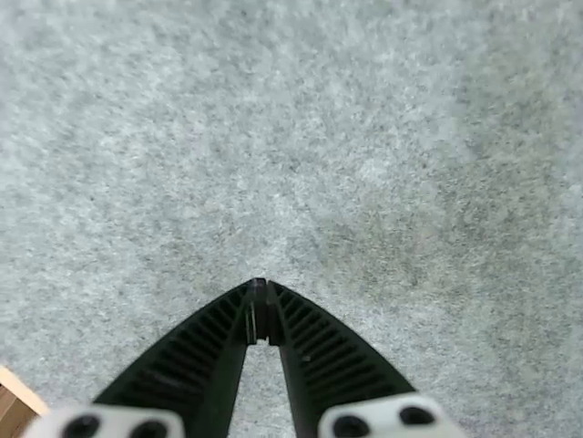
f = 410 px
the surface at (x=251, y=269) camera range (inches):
7
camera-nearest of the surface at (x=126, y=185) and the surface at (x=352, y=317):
surface at (x=126, y=185)
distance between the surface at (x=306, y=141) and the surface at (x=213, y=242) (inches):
2
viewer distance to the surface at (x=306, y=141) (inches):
6
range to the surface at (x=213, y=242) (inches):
6
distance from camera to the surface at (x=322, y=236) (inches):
6
